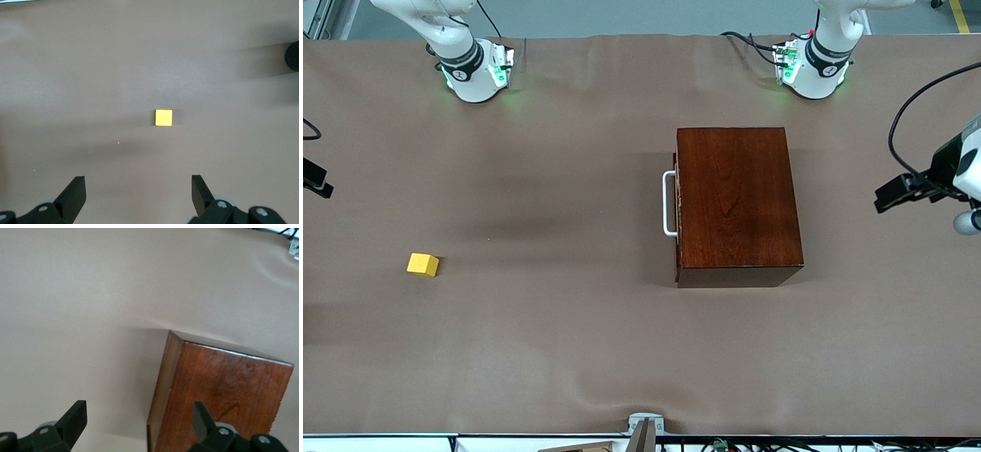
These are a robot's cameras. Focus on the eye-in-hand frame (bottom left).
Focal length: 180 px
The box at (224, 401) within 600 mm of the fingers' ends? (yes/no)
Yes.
